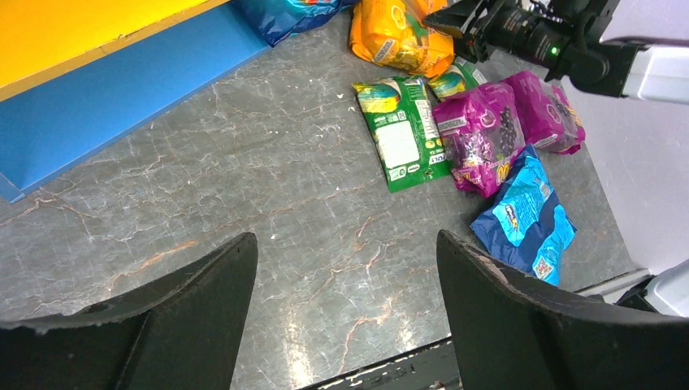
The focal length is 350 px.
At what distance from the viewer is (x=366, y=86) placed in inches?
19.39

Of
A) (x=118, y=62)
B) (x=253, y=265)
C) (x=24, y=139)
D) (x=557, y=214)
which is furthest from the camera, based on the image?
(x=557, y=214)

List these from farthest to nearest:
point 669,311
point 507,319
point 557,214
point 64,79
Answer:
point 557,214
point 669,311
point 64,79
point 507,319

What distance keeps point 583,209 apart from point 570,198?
0.134ft

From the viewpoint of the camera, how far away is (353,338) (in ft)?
1.308

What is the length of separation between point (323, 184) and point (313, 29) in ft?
0.790

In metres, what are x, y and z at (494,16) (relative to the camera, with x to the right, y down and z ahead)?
(0.198, -0.246, 0.478)

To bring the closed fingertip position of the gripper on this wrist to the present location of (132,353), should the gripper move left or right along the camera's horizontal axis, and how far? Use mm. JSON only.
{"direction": "left", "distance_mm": 38}

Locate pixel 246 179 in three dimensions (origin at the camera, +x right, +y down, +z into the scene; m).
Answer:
(-0.118, -0.019, 0.400)

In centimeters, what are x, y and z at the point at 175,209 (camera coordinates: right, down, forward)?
(-17.8, 1.3, 35.7)

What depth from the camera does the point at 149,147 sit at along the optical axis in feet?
1.195

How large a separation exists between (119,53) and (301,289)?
31.9 cm

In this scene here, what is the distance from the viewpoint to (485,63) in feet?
2.268

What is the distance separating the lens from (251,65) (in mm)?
449

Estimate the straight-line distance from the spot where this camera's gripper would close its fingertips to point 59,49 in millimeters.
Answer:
229

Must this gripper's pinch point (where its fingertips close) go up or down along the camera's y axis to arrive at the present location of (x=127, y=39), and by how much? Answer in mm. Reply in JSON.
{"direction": "up", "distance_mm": 131}

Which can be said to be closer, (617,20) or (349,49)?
(349,49)

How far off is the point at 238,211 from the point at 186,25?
23.2 cm

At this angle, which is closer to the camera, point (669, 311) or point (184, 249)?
point (184, 249)

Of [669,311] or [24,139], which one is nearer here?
[24,139]

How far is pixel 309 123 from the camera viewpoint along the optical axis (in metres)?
0.461

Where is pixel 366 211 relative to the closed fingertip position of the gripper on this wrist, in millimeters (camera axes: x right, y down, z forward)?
(24, 2, 310)

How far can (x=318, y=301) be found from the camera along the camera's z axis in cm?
39.4

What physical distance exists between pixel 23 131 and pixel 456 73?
1.836ft

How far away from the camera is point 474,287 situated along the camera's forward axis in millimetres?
103

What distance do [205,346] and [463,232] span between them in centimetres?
47.9

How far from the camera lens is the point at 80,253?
0.310 metres
